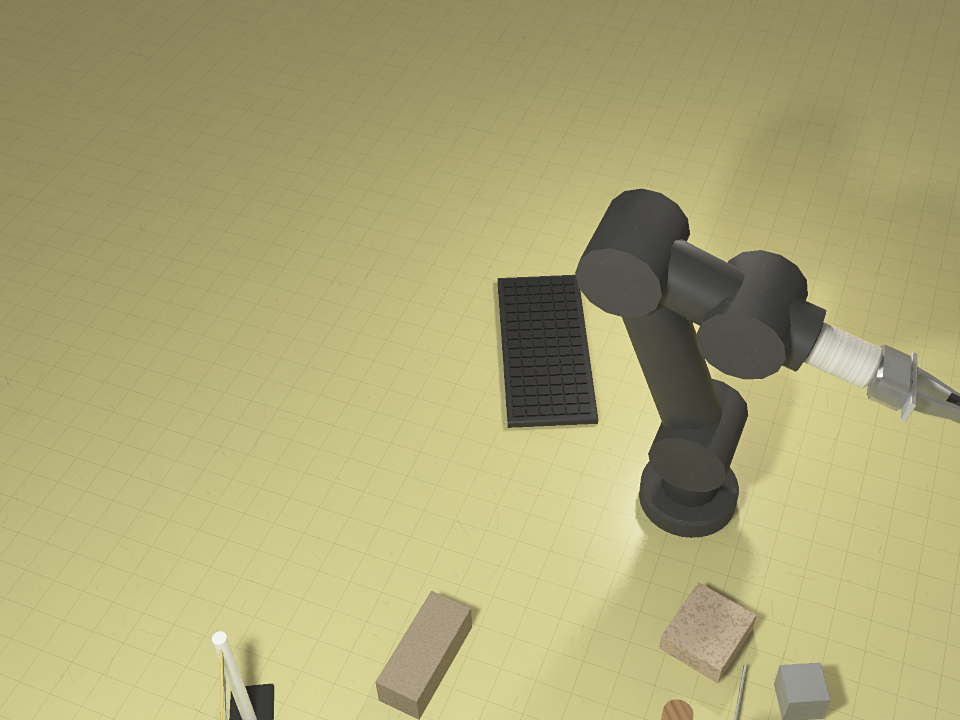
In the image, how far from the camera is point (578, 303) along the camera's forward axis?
1.842 meters

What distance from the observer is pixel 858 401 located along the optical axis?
1712mm

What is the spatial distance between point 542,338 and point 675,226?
0.511 metres

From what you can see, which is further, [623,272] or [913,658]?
[913,658]

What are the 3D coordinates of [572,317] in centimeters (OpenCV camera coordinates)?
(14.3, -6.6, 181.7)

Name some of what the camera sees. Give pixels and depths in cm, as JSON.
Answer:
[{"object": "box", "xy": [707, 632], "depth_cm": 142.9}]

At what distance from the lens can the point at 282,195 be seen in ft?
6.756

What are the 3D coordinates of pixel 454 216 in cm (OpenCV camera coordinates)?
(-4.3, -24.5, 201.0)

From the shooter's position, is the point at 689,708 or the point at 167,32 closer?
the point at 689,708

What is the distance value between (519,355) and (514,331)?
50mm

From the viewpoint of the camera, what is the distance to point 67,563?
1557 mm

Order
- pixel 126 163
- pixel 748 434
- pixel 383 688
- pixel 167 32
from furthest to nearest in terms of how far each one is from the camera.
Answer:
1. pixel 167 32
2. pixel 126 163
3. pixel 748 434
4. pixel 383 688

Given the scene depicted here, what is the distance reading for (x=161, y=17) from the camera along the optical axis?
96.86 inches

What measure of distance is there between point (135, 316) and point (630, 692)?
0.975m

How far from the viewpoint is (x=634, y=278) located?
127.9 centimetres

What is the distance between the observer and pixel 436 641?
141.3 centimetres

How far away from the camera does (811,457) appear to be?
164.6 centimetres

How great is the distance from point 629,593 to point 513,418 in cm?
31.6
